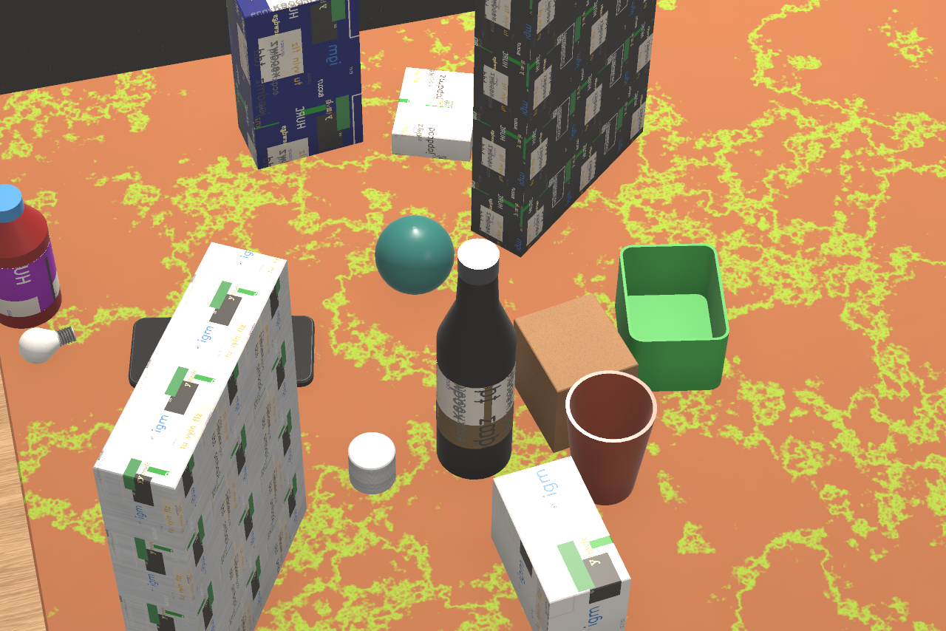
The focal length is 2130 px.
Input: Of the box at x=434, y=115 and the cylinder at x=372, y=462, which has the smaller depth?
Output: cylinder
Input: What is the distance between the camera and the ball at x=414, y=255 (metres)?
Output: 1.75
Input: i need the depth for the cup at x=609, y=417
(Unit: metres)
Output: 1.66
